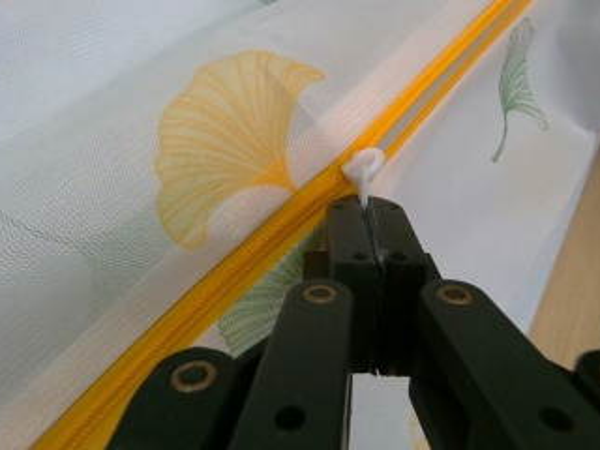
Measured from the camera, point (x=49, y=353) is 10.4 centimetres away.
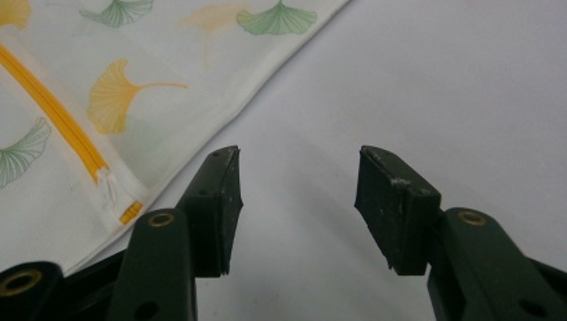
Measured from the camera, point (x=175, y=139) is 16.8 centimetres away.
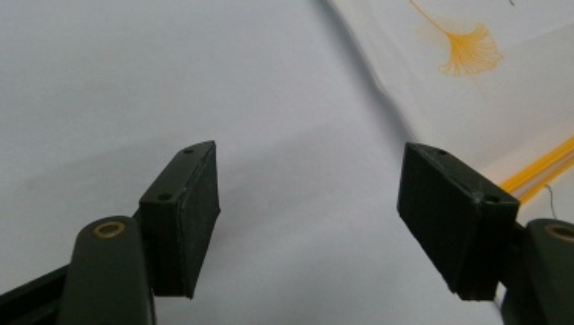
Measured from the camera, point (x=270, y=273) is 13.1 centimetres away.
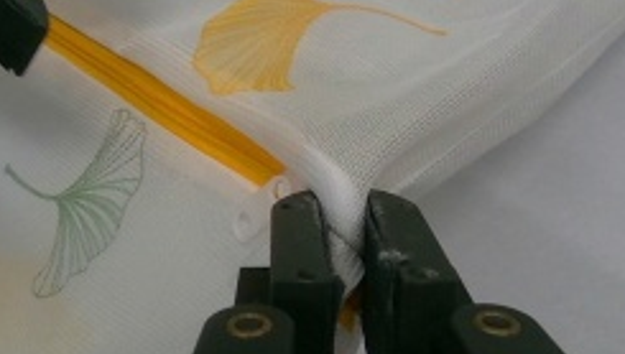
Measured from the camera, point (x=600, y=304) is 13.8 centimetres away.
